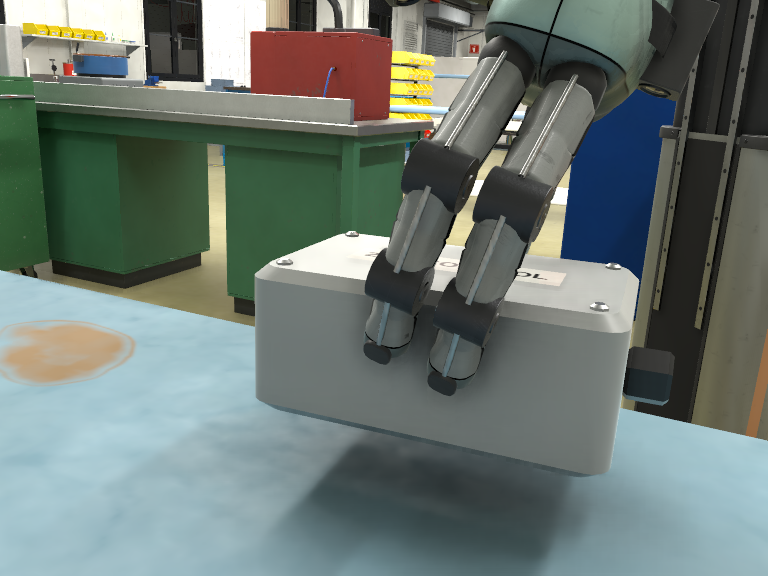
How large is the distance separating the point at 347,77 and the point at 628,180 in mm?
1336

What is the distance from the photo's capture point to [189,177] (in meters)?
3.655

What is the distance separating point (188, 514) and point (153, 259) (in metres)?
3.453

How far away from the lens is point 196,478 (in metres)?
0.266

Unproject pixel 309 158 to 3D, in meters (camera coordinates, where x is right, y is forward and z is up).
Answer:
(-0.293, 2.758, 0.510)

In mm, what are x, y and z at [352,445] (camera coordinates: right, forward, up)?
(-13, 296, -67)

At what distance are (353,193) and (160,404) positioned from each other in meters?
2.379

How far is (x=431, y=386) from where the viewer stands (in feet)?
0.724

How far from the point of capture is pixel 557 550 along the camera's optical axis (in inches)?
9.22

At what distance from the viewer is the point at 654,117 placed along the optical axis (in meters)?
3.033

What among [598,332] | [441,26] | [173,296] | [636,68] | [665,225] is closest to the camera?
[598,332]

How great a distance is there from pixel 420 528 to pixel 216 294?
10.652 ft

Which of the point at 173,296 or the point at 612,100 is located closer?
the point at 612,100

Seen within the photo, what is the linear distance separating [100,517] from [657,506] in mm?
201

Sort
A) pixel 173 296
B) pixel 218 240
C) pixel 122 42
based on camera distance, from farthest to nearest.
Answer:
pixel 122 42 → pixel 218 240 → pixel 173 296

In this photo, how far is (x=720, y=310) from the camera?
896mm

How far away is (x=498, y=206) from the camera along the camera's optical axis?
19.4 centimetres

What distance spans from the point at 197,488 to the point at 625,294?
16.8cm

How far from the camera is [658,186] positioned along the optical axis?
3.254 ft

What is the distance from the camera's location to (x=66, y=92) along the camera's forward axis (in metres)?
3.191

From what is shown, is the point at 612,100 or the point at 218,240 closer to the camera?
the point at 612,100

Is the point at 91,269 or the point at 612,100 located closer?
the point at 612,100

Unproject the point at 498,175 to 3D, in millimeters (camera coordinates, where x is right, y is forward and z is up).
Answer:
(32, 196, 32)
